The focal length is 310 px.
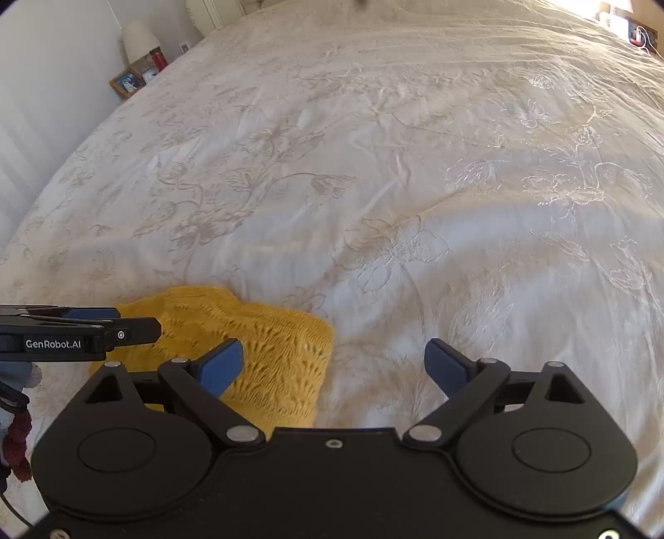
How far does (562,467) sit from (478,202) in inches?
8.14

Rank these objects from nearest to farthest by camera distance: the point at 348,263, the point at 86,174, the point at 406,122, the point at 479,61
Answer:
the point at 348,263 < the point at 406,122 < the point at 479,61 < the point at 86,174

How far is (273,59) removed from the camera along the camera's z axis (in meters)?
0.580

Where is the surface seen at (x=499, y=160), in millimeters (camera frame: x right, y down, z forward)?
(147, -102, 237)

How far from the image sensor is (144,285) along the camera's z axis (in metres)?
0.252

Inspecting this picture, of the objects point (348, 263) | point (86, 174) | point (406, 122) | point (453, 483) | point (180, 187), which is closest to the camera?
point (453, 483)

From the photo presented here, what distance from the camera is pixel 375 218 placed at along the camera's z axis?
22.9 cm

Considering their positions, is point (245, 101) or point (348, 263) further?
point (245, 101)

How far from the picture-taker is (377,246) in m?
0.214

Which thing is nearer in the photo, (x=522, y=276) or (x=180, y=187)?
(x=522, y=276)

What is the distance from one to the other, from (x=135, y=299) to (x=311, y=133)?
0.257 meters

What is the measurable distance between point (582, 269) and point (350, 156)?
226 mm

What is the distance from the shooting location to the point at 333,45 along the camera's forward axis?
21.57 inches

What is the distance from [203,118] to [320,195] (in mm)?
349

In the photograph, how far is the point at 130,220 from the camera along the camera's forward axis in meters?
0.325

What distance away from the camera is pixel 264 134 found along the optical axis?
0.355 m

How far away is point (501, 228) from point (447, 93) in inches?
9.46

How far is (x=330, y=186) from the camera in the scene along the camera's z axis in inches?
10.28

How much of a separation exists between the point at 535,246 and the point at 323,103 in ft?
1.053

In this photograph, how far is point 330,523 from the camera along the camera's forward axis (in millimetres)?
35

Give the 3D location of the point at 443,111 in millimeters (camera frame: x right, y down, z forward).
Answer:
(122, -185, 301)

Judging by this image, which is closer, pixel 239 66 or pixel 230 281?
pixel 230 281

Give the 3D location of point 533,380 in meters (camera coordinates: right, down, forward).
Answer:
(0.059, 0.032, 0.075)
